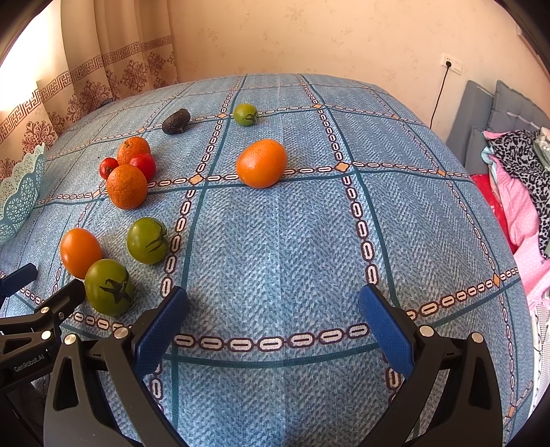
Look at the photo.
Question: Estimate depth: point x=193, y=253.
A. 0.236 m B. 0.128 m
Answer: B. 0.128 m

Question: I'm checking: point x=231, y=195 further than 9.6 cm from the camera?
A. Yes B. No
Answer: A. Yes

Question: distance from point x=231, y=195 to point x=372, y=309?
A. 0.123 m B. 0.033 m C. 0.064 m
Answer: A. 0.123 m

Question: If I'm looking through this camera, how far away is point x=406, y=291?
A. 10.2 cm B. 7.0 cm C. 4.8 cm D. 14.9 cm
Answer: A. 10.2 cm

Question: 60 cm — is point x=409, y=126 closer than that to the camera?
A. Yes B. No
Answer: A. Yes

